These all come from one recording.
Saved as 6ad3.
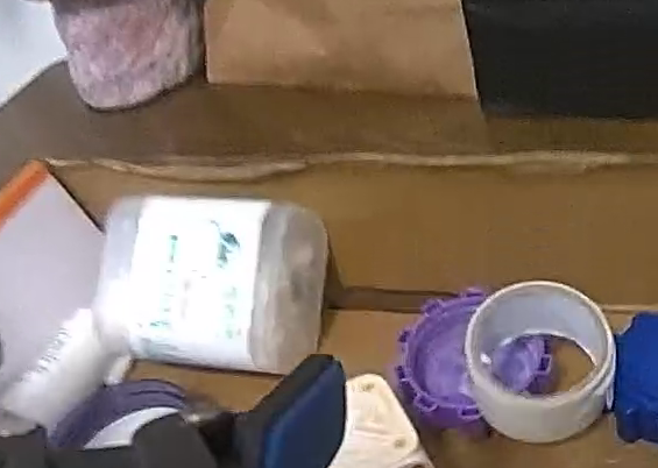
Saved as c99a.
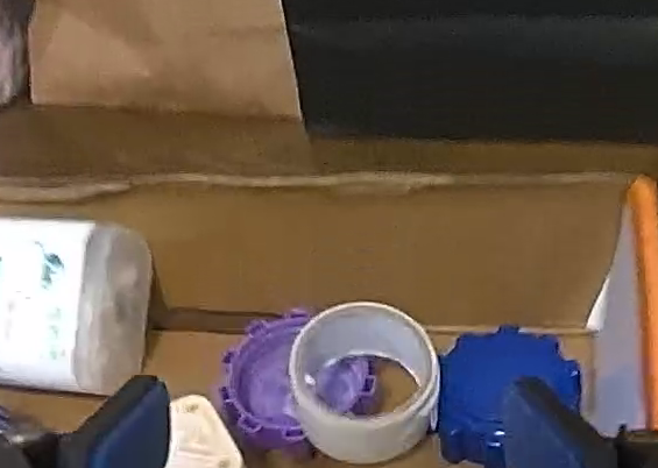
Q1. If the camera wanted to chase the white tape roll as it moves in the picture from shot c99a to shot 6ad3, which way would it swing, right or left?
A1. Right.

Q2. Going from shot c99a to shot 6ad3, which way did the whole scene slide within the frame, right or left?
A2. Right.

